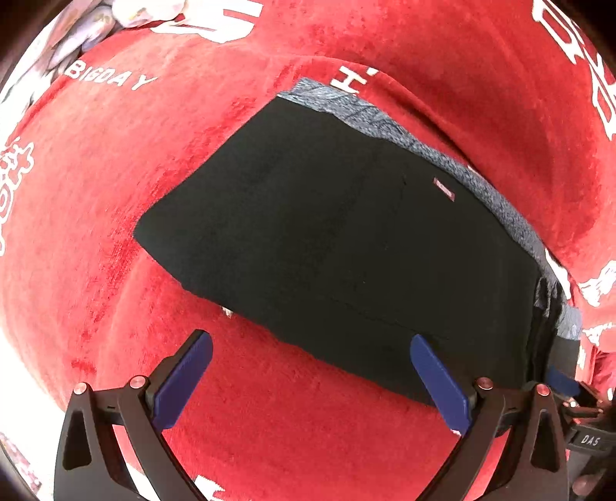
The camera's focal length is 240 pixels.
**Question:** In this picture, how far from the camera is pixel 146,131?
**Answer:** 14.7 centimeters

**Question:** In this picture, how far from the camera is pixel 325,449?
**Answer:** 12.2 centimeters

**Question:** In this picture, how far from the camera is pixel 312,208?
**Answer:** 12.8 centimeters

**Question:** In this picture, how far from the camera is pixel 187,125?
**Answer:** 16.5 centimeters

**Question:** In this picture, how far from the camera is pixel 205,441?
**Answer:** 11.1 centimeters

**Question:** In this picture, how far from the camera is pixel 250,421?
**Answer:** 11.9 centimeters

